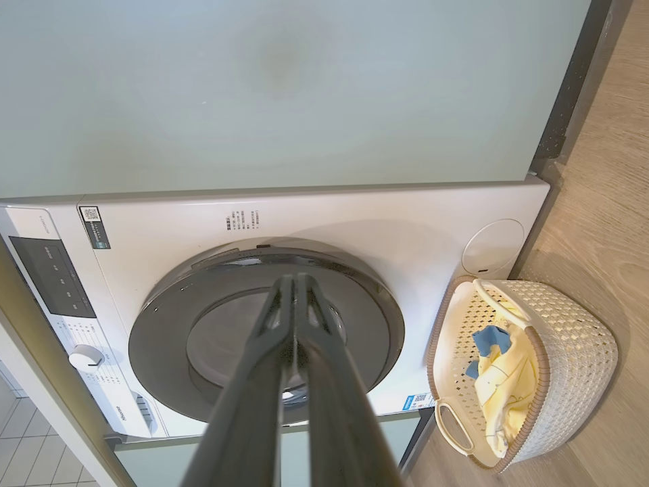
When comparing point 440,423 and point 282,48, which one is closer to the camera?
point 282,48

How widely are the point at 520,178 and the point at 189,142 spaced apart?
18.35 inches

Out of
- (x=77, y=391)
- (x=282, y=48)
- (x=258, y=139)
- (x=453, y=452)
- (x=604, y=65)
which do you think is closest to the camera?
(x=282, y=48)

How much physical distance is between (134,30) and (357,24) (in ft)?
0.76

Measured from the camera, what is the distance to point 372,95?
39.8 centimetres

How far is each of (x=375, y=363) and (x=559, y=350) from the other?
30.3 centimetres

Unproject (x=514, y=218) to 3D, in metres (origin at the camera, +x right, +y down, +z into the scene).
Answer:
(0.301, -0.039, 0.544)

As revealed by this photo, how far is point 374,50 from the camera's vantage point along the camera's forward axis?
371 mm

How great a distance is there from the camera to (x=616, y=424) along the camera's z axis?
456 mm

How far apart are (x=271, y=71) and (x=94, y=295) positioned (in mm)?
413

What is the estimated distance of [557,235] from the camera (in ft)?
1.79

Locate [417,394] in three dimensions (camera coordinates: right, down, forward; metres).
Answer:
(0.217, 0.355, 0.790)

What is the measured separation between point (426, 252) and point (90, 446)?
785mm

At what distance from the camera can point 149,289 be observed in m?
0.49

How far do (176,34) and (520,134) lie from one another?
17.61 inches

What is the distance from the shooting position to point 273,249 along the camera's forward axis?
45.0 centimetres

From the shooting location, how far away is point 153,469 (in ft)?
2.64

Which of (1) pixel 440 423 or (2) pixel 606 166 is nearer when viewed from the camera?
(2) pixel 606 166

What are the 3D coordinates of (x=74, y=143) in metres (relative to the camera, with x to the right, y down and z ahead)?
(-0.289, -0.116, 0.355)

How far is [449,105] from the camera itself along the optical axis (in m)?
0.42

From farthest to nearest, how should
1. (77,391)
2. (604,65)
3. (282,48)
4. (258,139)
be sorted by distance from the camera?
1. (77,391)
2. (604,65)
3. (258,139)
4. (282,48)

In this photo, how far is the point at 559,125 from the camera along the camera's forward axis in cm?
47.9

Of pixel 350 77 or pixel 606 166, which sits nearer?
pixel 350 77
